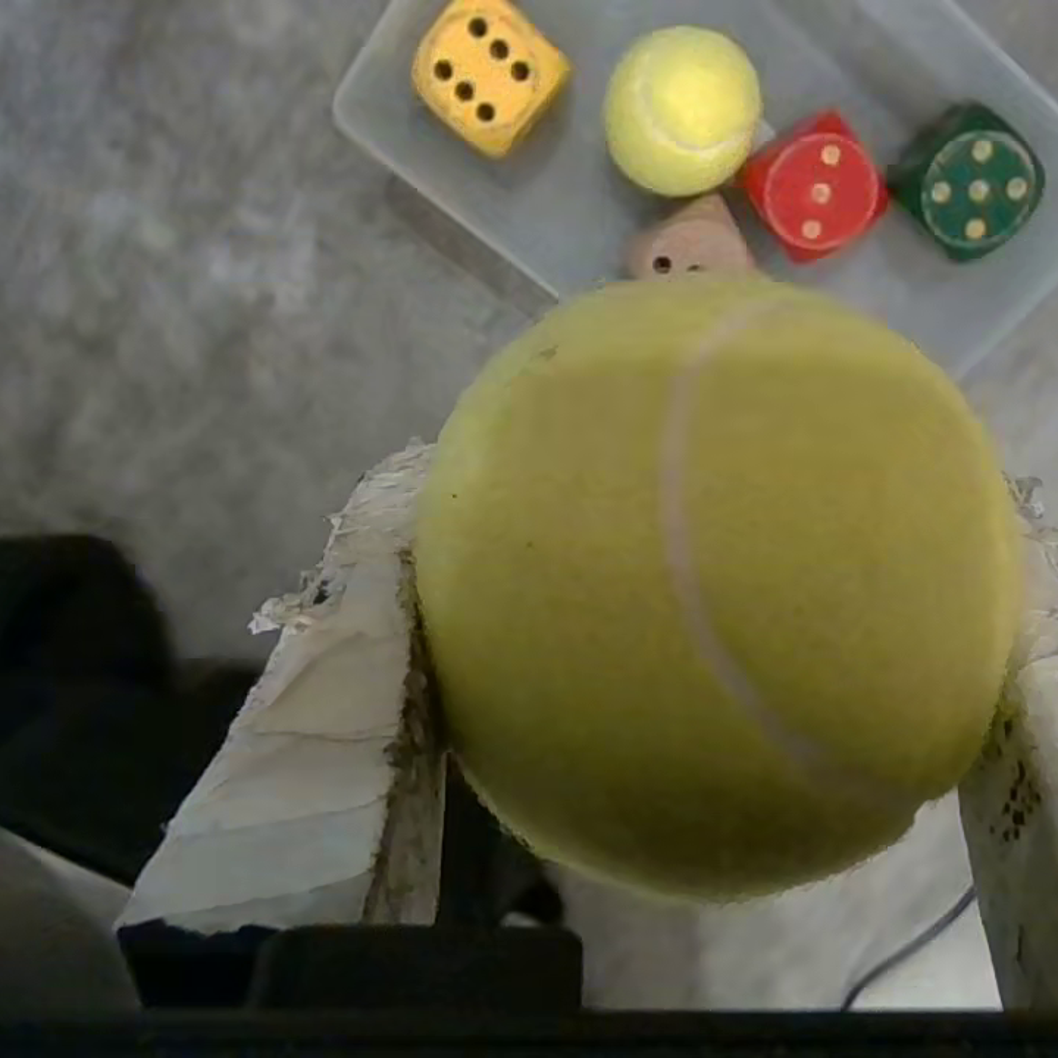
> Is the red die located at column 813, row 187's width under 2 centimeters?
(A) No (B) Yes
A
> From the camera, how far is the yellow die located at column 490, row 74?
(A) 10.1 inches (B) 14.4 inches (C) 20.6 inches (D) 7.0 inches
B
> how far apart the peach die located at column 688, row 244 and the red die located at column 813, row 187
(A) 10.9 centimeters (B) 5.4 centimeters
B
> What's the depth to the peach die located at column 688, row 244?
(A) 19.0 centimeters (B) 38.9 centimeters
B
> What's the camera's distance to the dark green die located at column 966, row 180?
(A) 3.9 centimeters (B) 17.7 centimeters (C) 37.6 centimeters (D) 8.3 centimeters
C
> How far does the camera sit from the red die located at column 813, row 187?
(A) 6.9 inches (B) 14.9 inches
B
